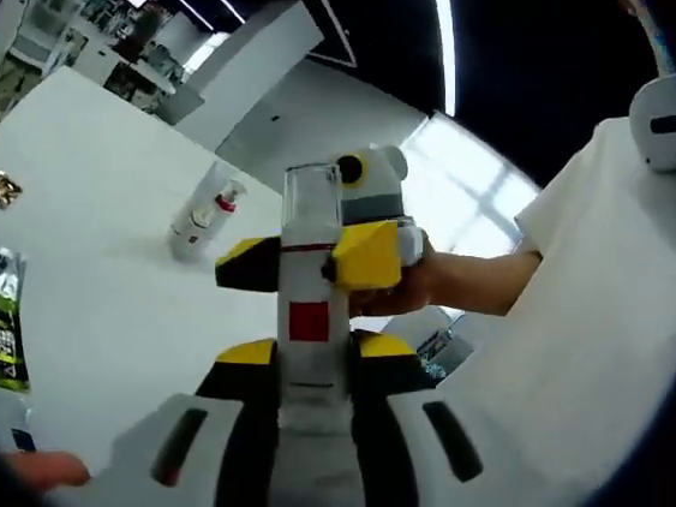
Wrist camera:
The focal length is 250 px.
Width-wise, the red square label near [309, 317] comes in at 15 millimeters.
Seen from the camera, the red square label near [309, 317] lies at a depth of 91 millimeters.
